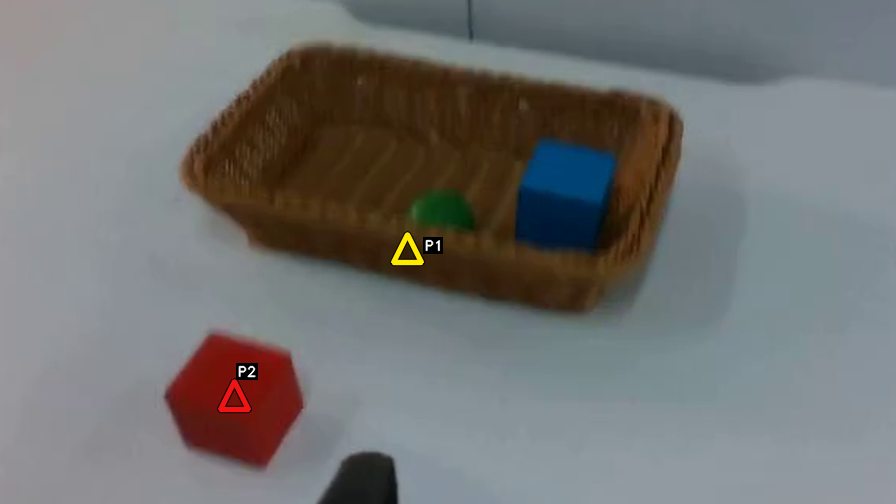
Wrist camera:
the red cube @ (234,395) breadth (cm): 6.9
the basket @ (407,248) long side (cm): 29.8
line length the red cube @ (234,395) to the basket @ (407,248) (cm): 13.7
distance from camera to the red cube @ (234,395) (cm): 47.4
